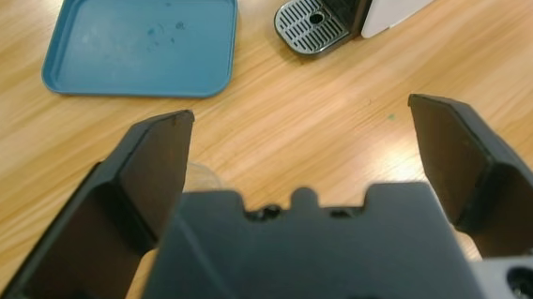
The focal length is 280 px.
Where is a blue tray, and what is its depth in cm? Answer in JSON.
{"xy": [151, 39], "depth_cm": 37.4}
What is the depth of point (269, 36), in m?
0.381
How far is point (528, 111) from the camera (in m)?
0.356
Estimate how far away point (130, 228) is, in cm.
7.9
